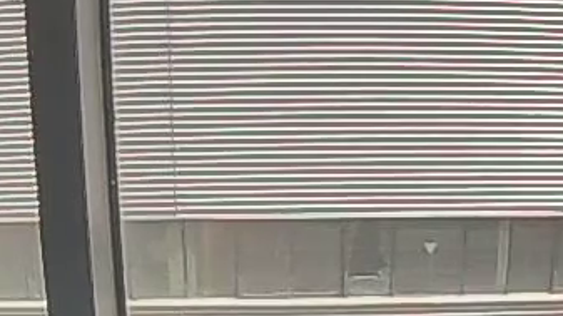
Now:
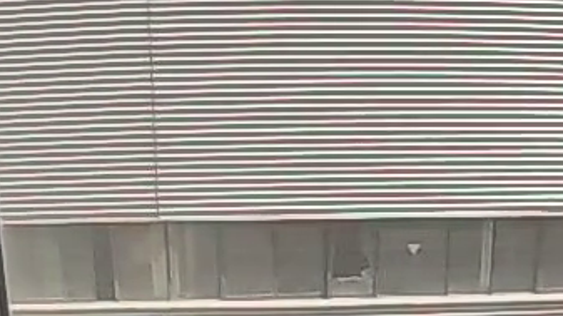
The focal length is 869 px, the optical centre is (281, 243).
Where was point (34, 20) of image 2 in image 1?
[165, 13]
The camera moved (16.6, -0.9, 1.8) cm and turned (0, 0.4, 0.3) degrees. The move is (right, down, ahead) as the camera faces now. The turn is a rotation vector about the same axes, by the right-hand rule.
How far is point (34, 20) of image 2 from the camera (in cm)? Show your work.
Match in image 1: (165, 13)
Lens distortion: too large to triangulate
Depth ≈ 112.1 cm
